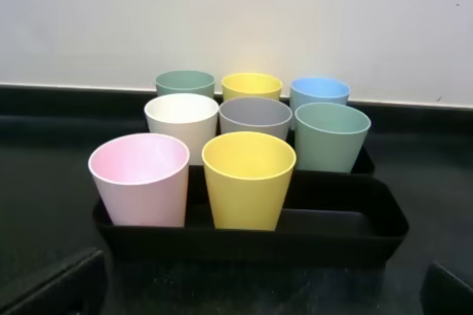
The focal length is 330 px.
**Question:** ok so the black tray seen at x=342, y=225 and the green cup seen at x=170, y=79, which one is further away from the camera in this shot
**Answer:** The green cup.

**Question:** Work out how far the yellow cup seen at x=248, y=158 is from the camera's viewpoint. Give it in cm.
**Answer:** 32.0 centimeters.

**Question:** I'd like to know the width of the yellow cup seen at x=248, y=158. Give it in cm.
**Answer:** 6.7 centimeters.

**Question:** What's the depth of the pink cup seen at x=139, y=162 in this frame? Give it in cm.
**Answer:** 30.5 centimeters.

